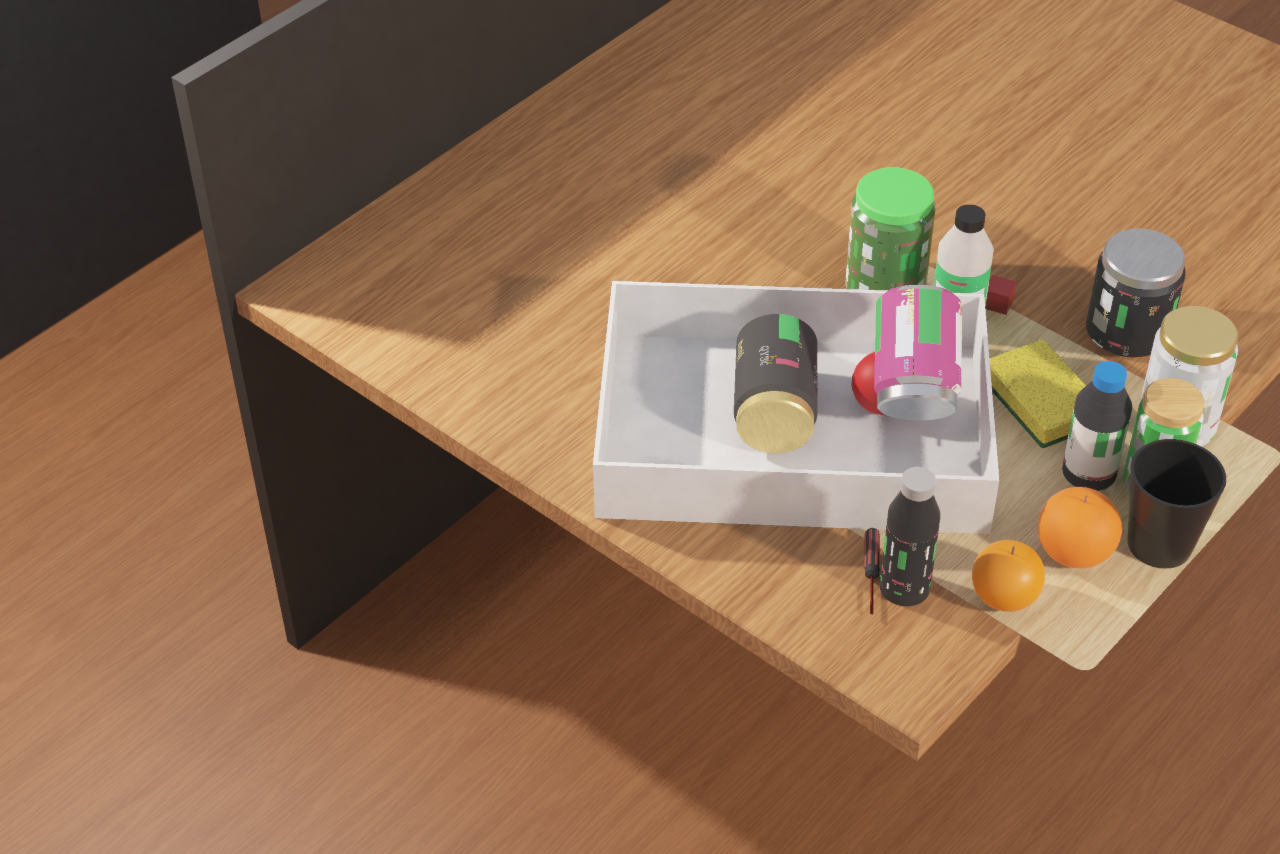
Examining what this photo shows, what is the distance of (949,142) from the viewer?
2416 mm

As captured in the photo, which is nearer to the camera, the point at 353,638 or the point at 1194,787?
the point at 1194,787

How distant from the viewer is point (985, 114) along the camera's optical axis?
245.3cm

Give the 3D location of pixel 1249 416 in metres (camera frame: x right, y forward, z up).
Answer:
(0.865, 2.950, 0.015)

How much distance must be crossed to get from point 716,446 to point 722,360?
0.124m

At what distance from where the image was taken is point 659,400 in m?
2.119

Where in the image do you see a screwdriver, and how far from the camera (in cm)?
(872, 560), 195.2 cm

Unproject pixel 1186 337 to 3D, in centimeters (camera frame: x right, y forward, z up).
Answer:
(52.3, 199.1, 8.6)

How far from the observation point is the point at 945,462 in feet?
6.742

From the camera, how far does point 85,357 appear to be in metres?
3.053

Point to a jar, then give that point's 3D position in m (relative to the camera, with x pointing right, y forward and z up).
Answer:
(1134, 290), at (0.498, 2.096, 0.138)

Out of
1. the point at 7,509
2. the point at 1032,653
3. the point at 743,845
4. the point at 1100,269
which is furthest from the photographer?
the point at 7,509

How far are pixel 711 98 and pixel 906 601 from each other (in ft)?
2.620

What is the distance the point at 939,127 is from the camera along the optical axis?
2.436 m

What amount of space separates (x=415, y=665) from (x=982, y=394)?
3.026 feet

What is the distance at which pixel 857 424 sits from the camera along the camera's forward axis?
6.865 feet

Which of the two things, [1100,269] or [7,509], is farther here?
[7,509]

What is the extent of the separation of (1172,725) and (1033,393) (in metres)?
0.688

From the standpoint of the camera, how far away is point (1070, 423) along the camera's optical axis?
2062 mm
